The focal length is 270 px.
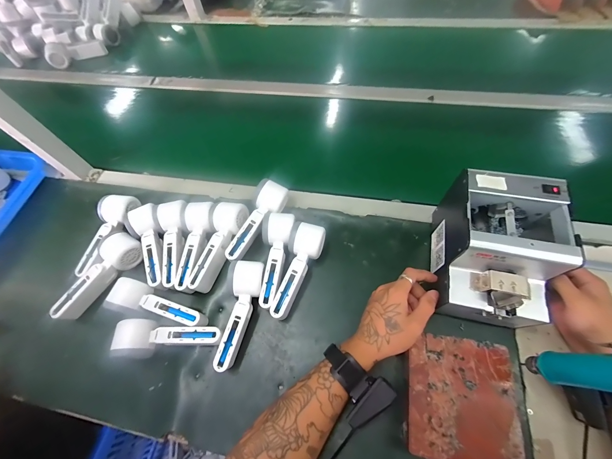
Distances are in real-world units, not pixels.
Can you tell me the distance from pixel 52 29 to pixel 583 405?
155.4 centimetres

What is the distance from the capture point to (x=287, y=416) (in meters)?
0.333

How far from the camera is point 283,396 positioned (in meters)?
0.357

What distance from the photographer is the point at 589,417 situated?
0.336 meters

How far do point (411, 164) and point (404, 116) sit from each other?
151 mm

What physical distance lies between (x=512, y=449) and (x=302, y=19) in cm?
112.1

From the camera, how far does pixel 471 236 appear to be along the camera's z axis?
32.9 cm

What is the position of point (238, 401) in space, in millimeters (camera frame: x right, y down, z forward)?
(-99, 254, 397)

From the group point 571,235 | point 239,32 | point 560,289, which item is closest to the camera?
point 571,235

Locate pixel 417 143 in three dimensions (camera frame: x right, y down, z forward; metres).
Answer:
(0.304, -0.234, 0.731)

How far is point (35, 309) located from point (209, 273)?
0.332m

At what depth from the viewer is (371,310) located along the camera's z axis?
38.7 cm

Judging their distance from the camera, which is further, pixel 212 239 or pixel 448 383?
pixel 212 239

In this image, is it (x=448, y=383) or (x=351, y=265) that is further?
(x=351, y=265)

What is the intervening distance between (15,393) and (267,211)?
0.494m

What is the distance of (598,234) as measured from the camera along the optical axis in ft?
1.530

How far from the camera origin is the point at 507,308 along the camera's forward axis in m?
0.353

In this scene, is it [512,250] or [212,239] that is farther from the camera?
[212,239]

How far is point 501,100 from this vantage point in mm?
644

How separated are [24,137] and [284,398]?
65.6cm

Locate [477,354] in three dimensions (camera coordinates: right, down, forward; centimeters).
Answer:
(23.3, 16.9, 36.6)

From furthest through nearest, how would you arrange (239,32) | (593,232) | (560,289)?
(239,32) > (593,232) > (560,289)

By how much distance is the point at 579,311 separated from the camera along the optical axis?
0.350 m
